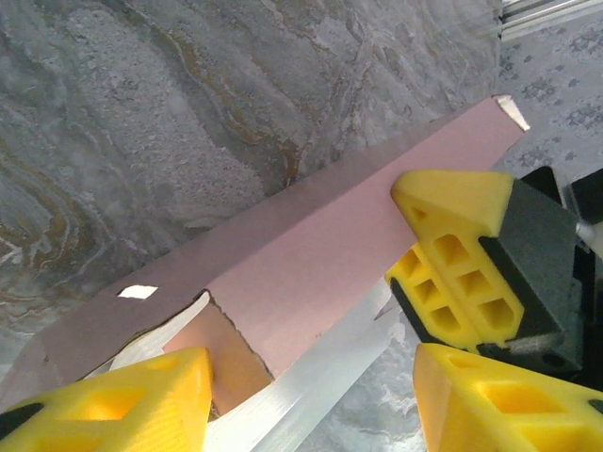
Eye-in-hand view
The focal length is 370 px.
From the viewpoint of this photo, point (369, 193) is 0.126 meters away.
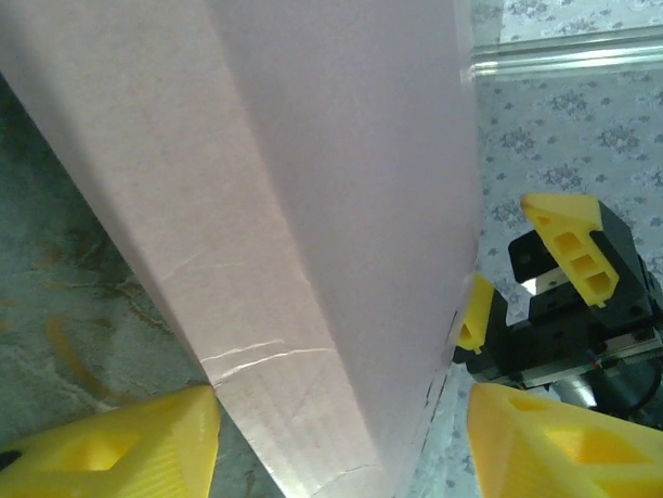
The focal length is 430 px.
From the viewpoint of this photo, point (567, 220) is 0.206 meters away.
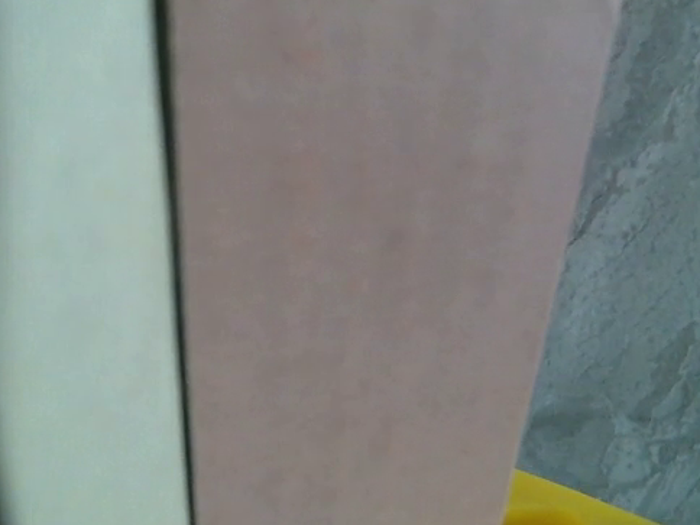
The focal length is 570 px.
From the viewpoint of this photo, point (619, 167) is 0.168 meters away.
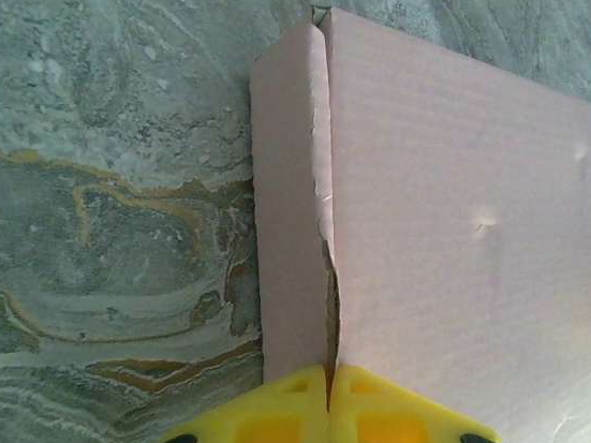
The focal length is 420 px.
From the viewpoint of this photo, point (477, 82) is 0.115 meters away.
